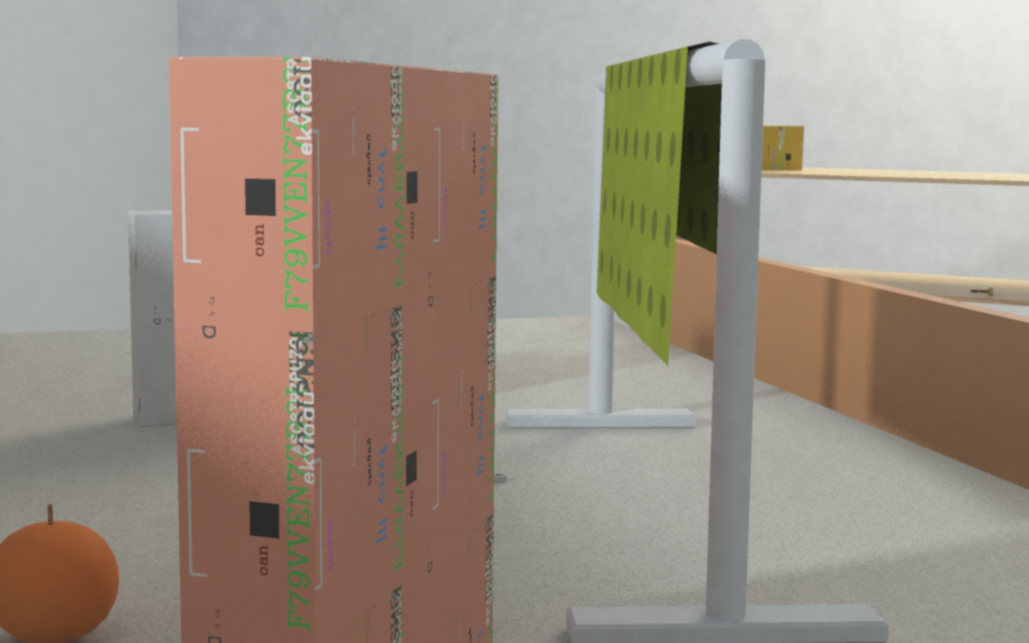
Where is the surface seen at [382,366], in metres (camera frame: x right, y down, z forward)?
(-0.051, 0.017, 0.566)

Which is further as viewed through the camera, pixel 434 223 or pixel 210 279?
pixel 434 223

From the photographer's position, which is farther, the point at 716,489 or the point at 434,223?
the point at 716,489

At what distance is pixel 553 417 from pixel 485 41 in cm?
322.8

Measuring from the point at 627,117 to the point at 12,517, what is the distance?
487mm

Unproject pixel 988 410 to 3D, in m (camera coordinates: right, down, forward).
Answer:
(0.393, 0.074, 1.208)

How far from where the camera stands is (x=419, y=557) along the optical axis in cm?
61.5

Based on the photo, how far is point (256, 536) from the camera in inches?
20.63

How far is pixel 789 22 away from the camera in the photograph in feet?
12.737

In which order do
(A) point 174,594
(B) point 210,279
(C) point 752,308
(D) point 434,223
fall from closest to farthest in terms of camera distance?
(B) point 210,279 < (D) point 434,223 < (C) point 752,308 < (A) point 174,594

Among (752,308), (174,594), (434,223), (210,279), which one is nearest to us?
(210,279)

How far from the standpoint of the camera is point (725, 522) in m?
0.726

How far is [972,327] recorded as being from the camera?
4.025 ft

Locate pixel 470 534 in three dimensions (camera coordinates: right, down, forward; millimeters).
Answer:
(-20, 99, 676)

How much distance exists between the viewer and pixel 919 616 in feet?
2.551

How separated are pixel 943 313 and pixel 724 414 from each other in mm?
614

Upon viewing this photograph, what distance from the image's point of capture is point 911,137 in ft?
12.353

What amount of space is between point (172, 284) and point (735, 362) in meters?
0.637

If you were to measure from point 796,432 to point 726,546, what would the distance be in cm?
51.8

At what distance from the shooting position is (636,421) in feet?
4.052

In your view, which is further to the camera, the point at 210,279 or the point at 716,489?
the point at 716,489

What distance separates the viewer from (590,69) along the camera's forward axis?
4.173 m
